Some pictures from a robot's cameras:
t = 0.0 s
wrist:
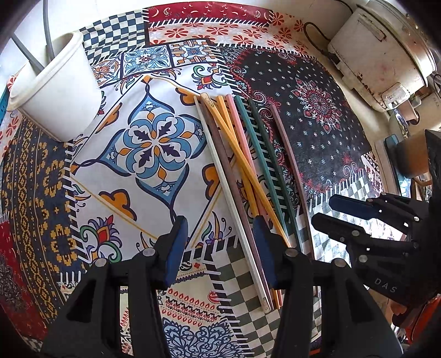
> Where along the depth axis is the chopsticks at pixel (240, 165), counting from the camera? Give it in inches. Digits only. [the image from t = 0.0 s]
6.2
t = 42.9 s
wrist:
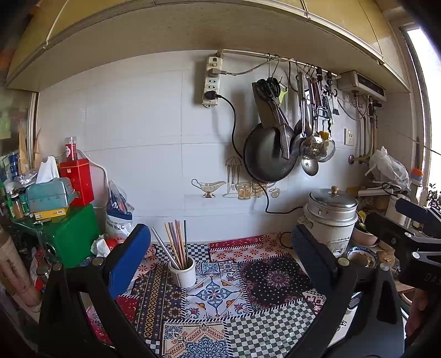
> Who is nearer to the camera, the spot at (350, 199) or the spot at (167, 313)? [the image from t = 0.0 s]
spot at (167, 313)
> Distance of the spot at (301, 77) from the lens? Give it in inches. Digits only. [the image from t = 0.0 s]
8.9
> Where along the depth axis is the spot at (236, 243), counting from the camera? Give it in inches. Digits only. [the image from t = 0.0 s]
5.5
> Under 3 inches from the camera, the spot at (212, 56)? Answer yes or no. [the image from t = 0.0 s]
no
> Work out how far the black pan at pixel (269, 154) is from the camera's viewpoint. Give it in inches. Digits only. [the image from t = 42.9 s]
22.5
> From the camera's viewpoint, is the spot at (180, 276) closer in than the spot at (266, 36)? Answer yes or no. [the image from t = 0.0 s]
yes
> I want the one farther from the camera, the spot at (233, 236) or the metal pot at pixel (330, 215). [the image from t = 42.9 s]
spot at (233, 236)
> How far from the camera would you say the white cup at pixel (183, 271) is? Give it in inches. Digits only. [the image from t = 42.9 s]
18.2
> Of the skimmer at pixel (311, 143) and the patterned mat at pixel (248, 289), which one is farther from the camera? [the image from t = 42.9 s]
skimmer
